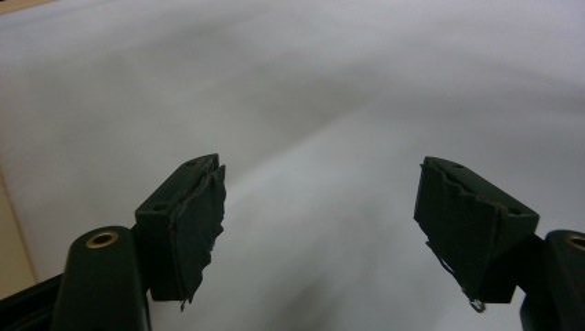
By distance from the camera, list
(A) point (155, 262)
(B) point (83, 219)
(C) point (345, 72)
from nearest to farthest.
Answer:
(A) point (155, 262) < (B) point (83, 219) < (C) point (345, 72)

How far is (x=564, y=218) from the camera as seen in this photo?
0.566ft

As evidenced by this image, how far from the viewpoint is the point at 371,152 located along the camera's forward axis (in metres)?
0.201

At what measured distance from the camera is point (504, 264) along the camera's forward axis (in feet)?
0.225

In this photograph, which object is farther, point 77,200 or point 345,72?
point 345,72

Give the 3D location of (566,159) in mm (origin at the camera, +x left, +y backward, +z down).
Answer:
(-185, -201, -4)

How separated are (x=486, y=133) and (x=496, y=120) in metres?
0.018

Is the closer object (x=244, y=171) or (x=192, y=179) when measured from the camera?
(x=192, y=179)

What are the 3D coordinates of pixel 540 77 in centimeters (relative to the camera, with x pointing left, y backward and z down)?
(-21.4, -25.7, -7.6)

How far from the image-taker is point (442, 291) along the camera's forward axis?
0.479 feet

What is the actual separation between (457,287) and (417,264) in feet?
0.068

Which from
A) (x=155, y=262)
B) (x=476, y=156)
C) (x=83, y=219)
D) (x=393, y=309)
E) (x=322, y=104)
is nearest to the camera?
(x=155, y=262)

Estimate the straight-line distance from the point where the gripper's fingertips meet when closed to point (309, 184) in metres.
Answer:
0.071

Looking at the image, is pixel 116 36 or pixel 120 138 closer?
pixel 120 138

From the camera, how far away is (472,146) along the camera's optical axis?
206 millimetres

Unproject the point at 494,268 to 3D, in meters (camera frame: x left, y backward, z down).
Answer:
(-0.047, -0.069, 0.024)

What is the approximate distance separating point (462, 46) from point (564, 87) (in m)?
0.089

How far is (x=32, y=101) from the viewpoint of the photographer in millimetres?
228

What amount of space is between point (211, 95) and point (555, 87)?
0.934 ft

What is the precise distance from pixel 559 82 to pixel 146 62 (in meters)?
0.357

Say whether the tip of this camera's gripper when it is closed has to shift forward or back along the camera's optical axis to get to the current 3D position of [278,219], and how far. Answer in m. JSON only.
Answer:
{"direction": "forward", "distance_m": 0.056}

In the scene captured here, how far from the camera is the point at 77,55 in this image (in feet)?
0.878

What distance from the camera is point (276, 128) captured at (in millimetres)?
214

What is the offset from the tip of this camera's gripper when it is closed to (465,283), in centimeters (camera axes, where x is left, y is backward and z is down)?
(-3.5, 3.8, 2.3)

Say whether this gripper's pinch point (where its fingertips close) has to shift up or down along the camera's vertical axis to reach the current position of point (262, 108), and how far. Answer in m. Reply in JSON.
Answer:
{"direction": "up", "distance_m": 0.051}

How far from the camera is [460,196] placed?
0.077 metres

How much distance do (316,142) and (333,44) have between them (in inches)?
5.07
